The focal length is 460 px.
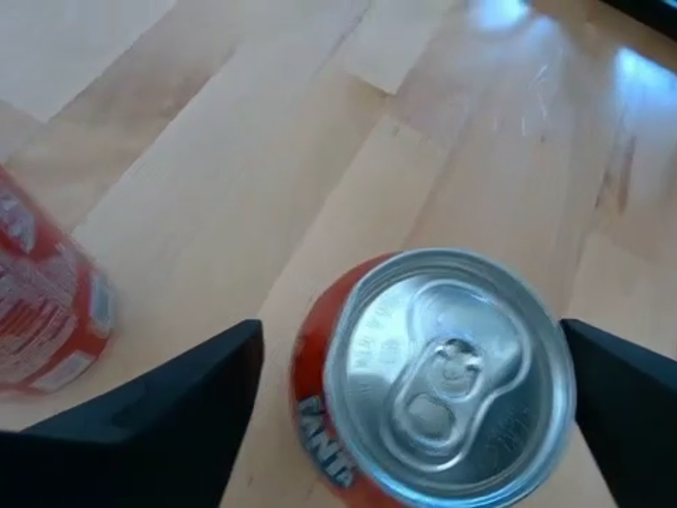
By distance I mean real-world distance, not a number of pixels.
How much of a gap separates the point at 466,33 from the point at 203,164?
0.665 ft

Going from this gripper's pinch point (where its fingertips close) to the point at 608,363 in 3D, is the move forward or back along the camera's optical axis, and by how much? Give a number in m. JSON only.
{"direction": "back", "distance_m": 0.028}

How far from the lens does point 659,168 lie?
0.29 m

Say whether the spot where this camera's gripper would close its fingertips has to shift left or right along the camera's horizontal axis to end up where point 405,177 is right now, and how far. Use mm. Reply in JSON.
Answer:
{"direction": "right", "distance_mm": 22}

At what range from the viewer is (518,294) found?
0.10 metres

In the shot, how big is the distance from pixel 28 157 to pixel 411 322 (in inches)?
8.74

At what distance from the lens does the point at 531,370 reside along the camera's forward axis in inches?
3.79

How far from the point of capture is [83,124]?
0.792 ft

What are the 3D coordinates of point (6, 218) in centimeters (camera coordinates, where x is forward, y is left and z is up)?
(11.8, 8.3, 0.9)

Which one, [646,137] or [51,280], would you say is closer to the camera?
[51,280]

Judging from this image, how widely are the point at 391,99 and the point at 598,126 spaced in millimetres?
145

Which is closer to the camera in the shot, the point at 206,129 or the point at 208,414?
the point at 208,414

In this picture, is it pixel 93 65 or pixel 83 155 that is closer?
pixel 83 155

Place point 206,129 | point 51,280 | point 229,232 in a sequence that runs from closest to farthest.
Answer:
point 51,280 → point 229,232 → point 206,129

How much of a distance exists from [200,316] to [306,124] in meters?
0.12

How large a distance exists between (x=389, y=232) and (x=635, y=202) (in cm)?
16.6

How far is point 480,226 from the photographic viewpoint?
254 mm

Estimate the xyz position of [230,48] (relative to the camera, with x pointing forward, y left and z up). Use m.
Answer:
(0.274, 0.064, 0.122)

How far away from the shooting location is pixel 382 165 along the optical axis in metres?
0.26

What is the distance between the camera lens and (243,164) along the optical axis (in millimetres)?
247

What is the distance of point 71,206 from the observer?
8.83 inches

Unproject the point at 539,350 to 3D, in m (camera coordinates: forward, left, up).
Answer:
(0.098, -0.044, -0.021)

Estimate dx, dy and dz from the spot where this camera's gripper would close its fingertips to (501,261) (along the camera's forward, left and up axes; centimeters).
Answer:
(13.8, -7.4, 1.6)

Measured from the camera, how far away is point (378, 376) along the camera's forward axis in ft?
0.31

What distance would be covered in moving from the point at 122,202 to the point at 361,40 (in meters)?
0.18

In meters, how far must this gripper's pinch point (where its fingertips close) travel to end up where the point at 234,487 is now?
0.13

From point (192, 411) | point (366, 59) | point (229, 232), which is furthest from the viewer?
point (366, 59)
